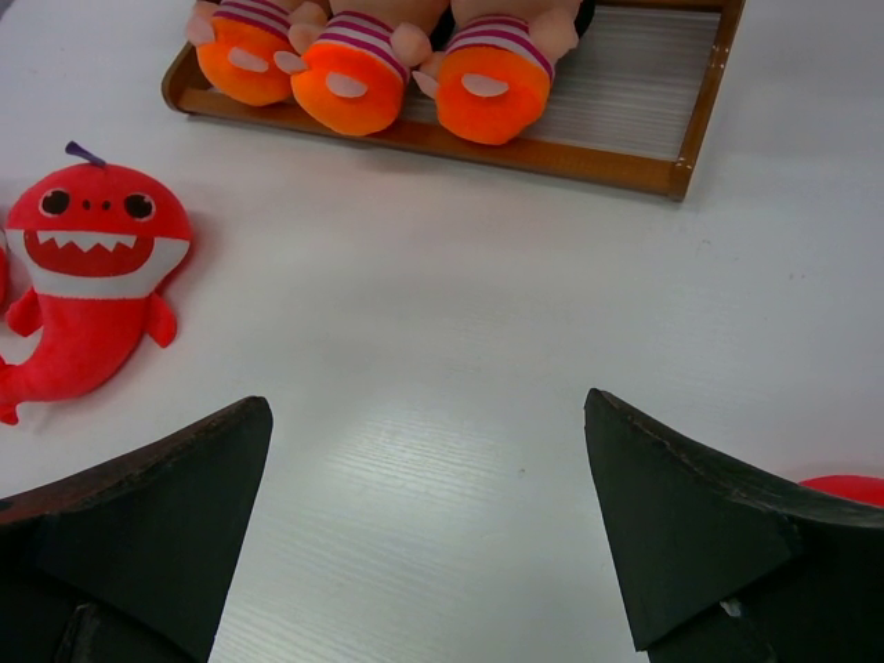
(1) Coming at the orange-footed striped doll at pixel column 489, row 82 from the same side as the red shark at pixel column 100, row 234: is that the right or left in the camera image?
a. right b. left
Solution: b
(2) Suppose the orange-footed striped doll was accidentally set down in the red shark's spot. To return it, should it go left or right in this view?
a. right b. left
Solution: a
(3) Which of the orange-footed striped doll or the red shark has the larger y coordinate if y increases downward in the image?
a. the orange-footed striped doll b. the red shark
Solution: b
